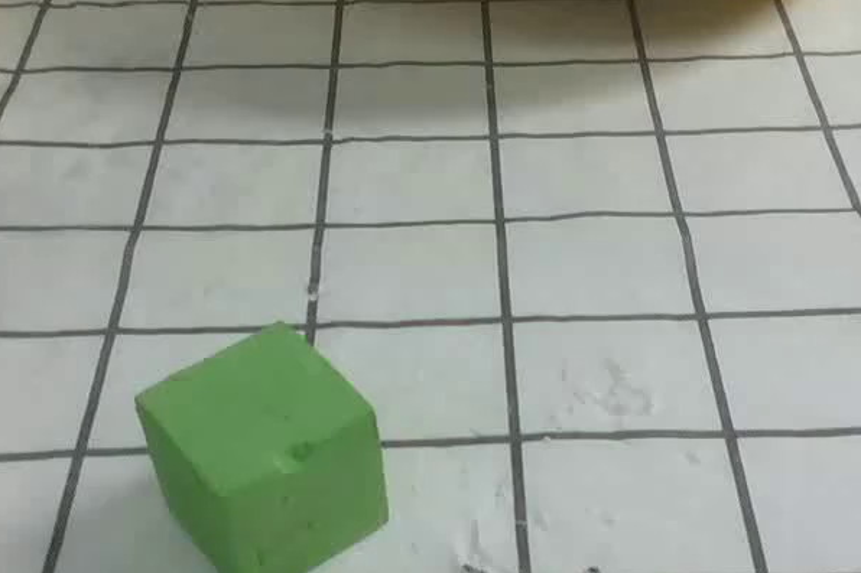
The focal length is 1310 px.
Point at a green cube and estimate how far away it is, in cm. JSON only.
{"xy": [263, 438], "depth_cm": 24.2}
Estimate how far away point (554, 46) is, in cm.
40.9
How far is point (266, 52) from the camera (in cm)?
40.8
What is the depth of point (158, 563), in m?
0.27
